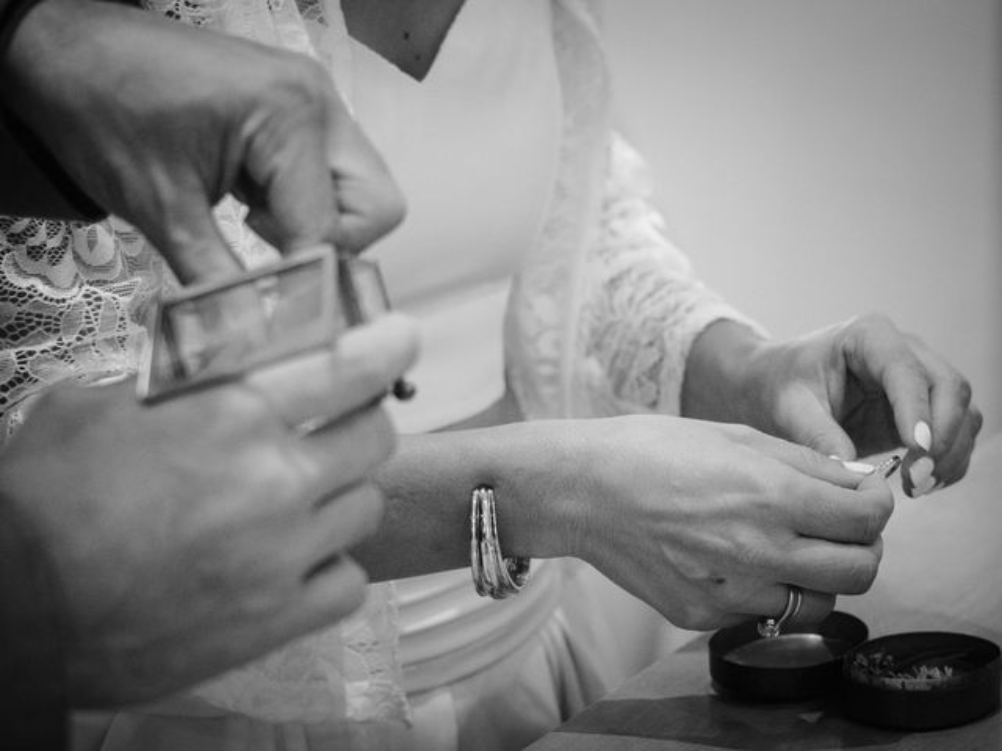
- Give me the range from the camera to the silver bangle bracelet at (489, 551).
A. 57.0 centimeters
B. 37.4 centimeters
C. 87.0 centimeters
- C.
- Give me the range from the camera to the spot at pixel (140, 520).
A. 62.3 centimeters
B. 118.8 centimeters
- A.
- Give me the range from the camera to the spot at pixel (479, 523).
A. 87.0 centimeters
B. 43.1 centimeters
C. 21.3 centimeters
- A.
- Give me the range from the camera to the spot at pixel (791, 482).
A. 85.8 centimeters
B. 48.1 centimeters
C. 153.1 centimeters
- A.
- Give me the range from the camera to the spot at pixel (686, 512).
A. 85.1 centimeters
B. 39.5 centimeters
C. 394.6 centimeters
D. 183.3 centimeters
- A.
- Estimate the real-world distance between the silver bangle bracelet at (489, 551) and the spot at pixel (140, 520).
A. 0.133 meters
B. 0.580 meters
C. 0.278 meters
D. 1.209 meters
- C.
